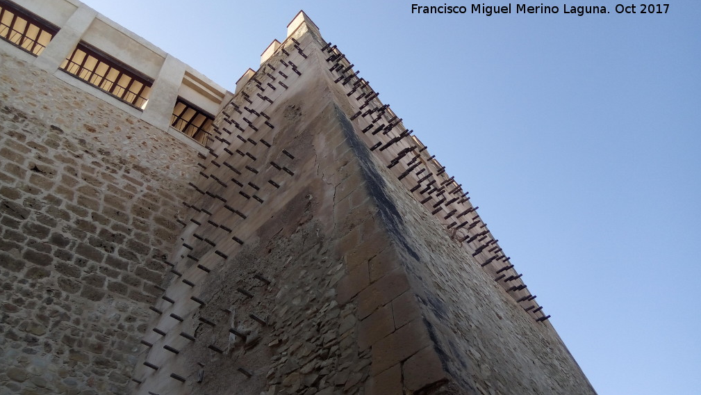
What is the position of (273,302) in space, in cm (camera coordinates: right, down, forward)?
(-62, 84, 423)

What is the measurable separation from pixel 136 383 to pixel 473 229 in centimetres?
541

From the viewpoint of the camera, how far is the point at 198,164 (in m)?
8.46

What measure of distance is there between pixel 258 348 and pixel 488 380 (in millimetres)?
1684

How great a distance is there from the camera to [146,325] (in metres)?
6.05

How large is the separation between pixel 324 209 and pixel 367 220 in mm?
600

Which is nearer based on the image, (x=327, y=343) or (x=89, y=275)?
(x=327, y=343)

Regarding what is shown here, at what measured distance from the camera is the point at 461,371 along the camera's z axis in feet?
10.1

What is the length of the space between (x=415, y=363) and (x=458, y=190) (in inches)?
222

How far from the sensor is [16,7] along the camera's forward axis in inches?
327

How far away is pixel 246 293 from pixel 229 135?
4.41 m

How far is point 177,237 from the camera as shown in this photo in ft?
23.6

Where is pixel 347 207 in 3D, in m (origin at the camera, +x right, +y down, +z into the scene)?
(-0.02, 0.08, 4.23)

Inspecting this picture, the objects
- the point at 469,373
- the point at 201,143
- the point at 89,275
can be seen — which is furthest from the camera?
the point at 201,143

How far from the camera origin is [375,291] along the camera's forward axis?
3457 mm

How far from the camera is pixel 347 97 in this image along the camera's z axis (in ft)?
21.5

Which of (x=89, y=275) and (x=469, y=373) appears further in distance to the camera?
(x=89, y=275)

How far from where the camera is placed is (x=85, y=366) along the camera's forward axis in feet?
17.5

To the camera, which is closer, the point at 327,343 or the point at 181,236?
the point at 327,343

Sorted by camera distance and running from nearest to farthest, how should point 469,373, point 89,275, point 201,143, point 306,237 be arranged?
point 469,373 → point 306,237 → point 89,275 → point 201,143

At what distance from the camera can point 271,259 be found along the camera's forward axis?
15.4 ft

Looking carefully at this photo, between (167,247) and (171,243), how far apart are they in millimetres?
106

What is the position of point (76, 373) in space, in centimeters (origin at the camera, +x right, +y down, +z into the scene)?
(-270, 173, 521)
